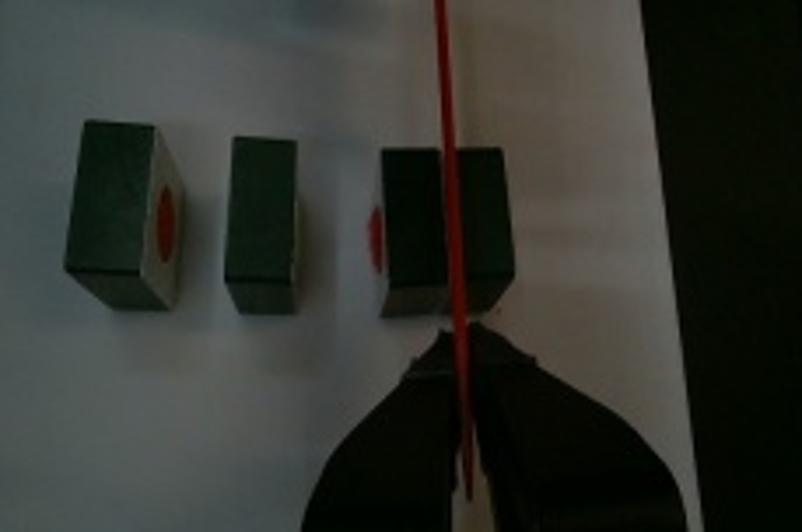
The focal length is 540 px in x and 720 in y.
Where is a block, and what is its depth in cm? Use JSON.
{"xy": [127, 222], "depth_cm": 14.5}
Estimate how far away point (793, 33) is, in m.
0.25
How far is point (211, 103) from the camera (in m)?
0.19
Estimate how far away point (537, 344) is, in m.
0.20
